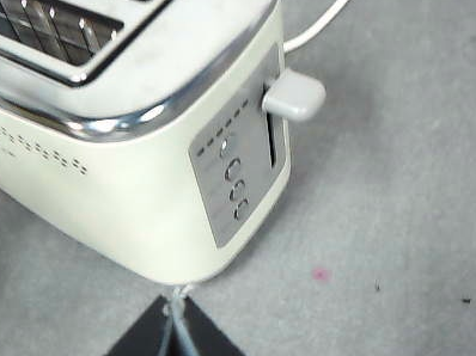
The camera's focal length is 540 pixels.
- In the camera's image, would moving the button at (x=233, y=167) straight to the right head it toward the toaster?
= no
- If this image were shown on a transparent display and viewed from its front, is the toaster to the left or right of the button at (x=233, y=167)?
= left
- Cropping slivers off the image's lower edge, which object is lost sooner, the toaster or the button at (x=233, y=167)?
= the button
